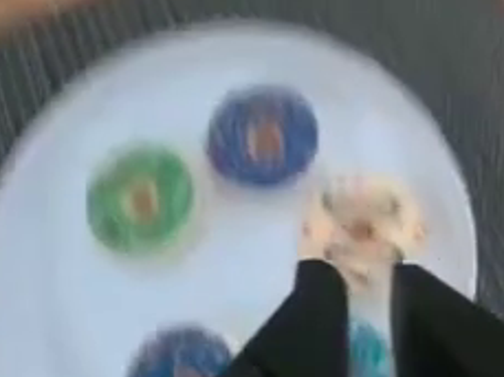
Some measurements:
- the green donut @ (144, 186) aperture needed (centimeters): 4.4
